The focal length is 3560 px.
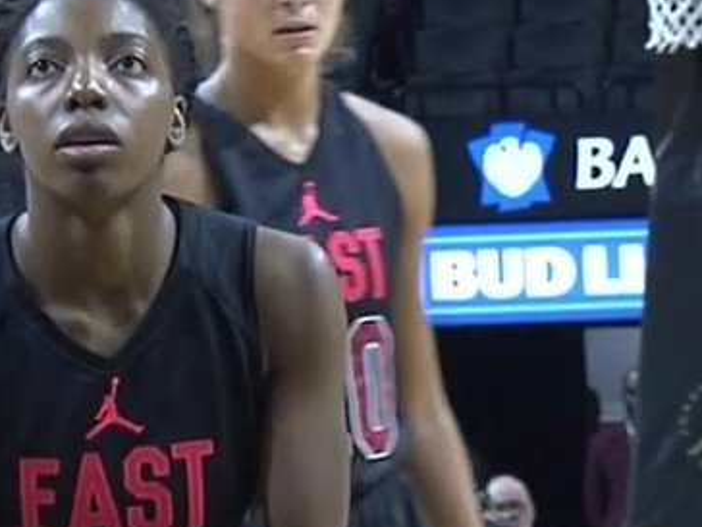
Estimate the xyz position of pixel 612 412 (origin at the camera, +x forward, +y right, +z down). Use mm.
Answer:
(15828, 1145, 654)

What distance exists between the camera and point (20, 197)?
380 cm

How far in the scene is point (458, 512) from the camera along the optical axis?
4979 millimetres

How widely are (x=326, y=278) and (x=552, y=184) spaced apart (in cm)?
976

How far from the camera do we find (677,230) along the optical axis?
10814 millimetres

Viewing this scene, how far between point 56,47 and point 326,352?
0.42 meters

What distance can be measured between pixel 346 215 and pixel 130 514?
4.74 feet

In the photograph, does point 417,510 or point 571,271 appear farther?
point 571,271

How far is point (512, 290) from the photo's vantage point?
1328 centimetres

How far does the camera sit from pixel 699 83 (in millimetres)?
11004

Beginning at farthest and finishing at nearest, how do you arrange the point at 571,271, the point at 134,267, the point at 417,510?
the point at 571,271 → the point at 417,510 → the point at 134,267

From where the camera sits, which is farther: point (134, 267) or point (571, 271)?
point (571, 271)

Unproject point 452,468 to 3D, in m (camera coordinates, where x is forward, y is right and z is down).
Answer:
(4.98, 0.14, 0.28)

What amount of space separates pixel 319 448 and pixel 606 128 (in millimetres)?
9868

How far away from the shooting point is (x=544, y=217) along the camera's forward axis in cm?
1321

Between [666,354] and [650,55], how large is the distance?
1830mm

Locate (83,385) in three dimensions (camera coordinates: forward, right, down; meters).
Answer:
(3.37, -0.25, 0.12)

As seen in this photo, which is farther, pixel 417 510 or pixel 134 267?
pixel 417 510

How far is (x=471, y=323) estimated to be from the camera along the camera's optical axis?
13503 millimetres

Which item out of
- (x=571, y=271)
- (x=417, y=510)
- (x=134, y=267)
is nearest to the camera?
(x=134, y=267)

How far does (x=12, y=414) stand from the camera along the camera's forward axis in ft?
11.1

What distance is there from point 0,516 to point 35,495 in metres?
0.06

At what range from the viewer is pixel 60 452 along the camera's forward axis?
3371 mm
